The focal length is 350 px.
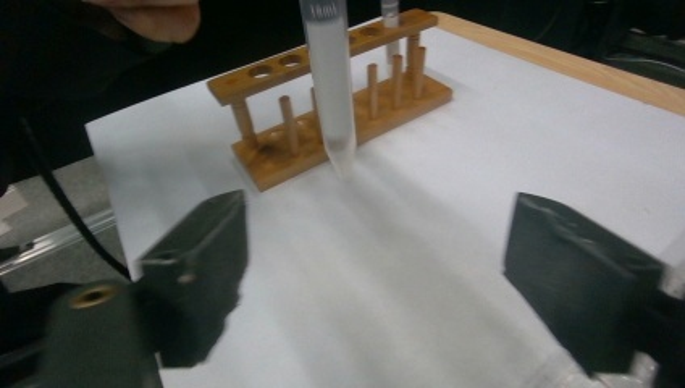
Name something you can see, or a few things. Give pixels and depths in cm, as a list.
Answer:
- wooden rack (377, 125): 35.6 cm

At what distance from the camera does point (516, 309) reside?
0.741 ft

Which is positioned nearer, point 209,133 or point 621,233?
point 621,233

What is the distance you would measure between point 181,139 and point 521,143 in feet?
1.171

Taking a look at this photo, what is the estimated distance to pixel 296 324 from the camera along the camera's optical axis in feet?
0.756

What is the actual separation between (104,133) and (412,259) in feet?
1.276

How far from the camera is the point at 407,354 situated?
0.212m

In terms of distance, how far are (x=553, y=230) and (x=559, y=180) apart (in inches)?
10.54

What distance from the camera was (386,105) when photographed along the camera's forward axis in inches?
14.80

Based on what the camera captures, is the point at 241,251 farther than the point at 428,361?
No

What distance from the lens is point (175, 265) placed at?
0.066 meters

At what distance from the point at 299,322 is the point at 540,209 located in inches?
7.34

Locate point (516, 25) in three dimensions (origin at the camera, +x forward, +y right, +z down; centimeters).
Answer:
(136.9, 68.4, -66.1)

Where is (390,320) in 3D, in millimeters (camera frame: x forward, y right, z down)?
(227, 31, 83)

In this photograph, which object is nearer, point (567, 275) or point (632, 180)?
point (567, 275)

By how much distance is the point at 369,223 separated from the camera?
11.25 inches

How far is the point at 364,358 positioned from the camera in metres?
0.212

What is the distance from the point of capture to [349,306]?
0.777 ft
